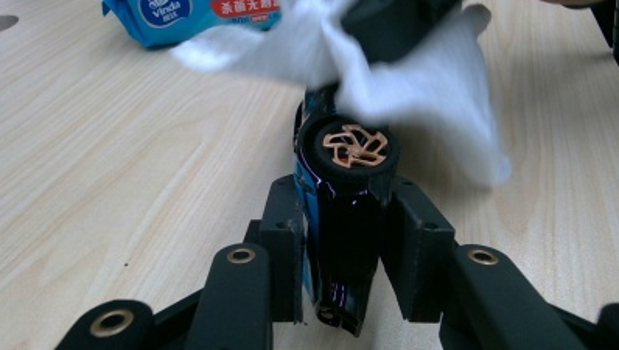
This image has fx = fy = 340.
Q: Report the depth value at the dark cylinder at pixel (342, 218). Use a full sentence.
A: The dark cylinder at pixel (342, 218) appears at a camera distance of 0.075 metres.
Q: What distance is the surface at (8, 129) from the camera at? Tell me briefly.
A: The depth of the surface at (8, 129) is 0.209 metres.
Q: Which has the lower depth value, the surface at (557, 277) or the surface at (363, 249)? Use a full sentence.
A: Of the surface at (557, 277) and the surface at (363, 249), the camera is closer to the surface at (363, 249).
